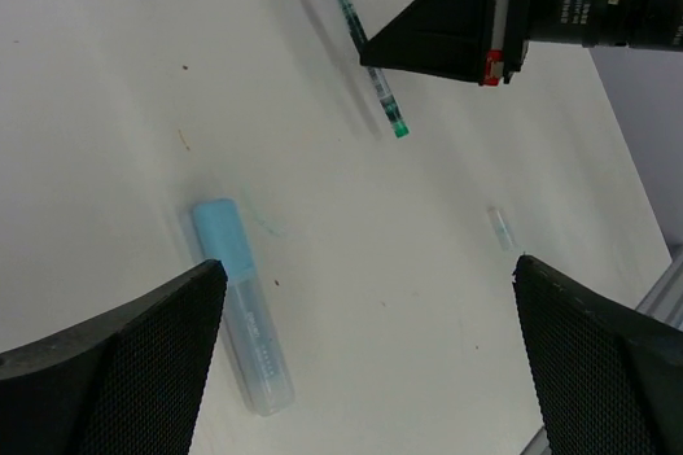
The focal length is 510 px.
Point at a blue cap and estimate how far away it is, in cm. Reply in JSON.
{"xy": [218, 226], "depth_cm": 26.9}
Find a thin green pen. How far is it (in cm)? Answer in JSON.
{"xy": [388, 103], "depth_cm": 38.3}
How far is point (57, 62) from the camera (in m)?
0.25
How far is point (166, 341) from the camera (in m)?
0.11
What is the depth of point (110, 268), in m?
0.25
